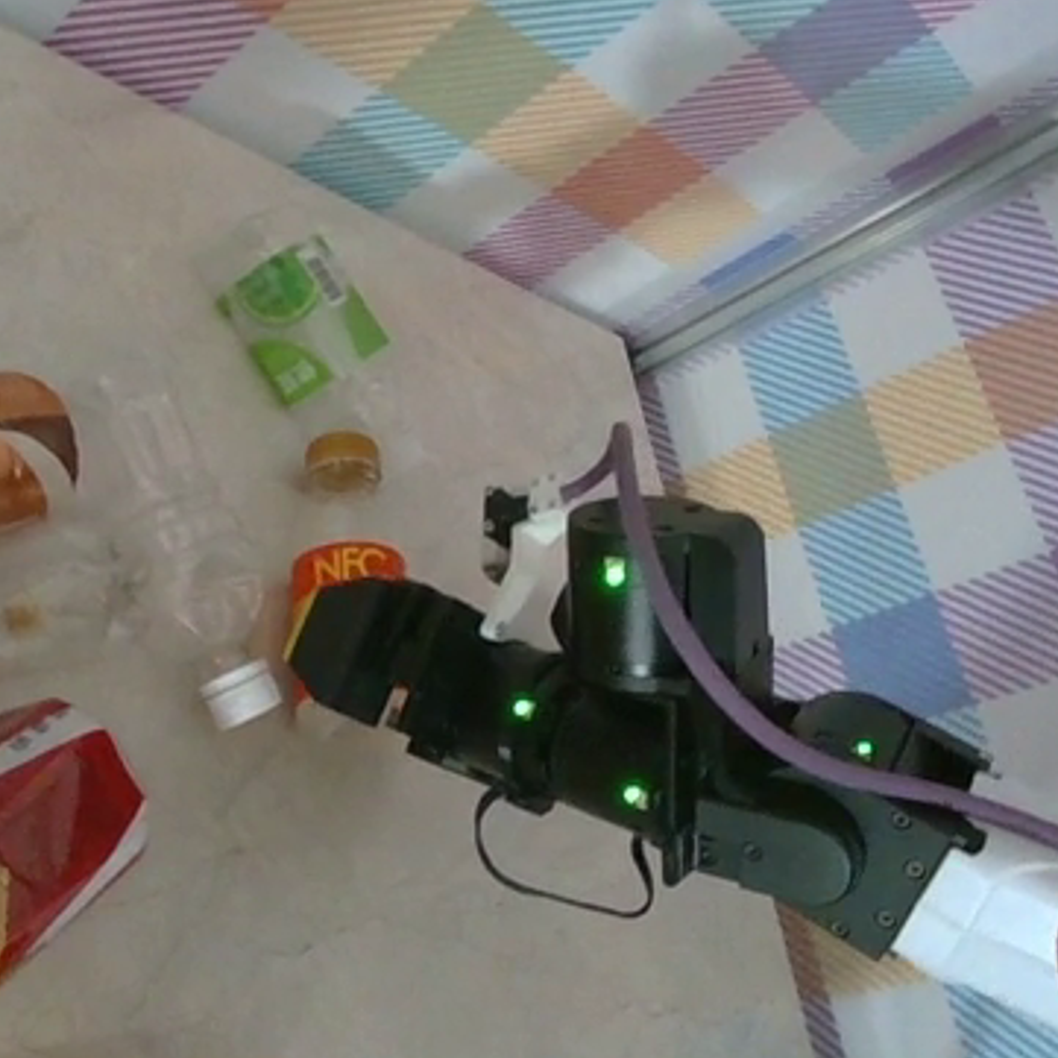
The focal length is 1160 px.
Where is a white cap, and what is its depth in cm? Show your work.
Pixel: (241, 696)
Opposite edges: (209, 710), (275, 677)
Apparent span = sqrt((275 - 209)^2 + (710 - 677)^2) = 74 px
True span ≈ 3.0 cm
Distance from the camera = focal length * true span / apparent span = 1160 * 3.0 / 74 = 47.0 cm
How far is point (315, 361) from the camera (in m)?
0.619
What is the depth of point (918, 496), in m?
0.896
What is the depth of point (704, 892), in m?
0.767
